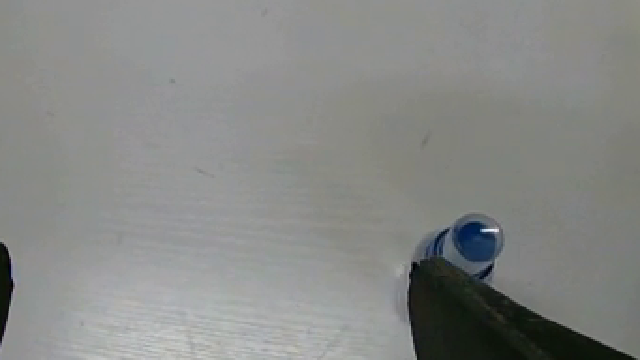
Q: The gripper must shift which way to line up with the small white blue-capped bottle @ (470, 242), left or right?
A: Right
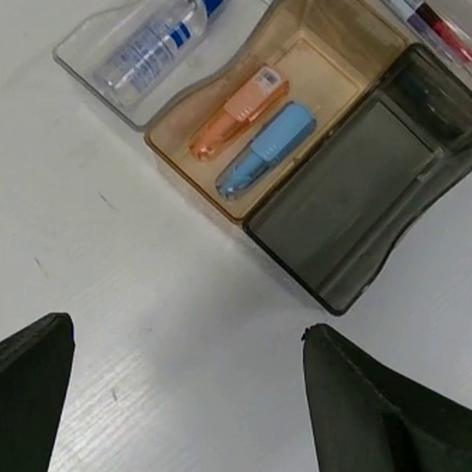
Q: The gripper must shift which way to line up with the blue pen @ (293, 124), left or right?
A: Right
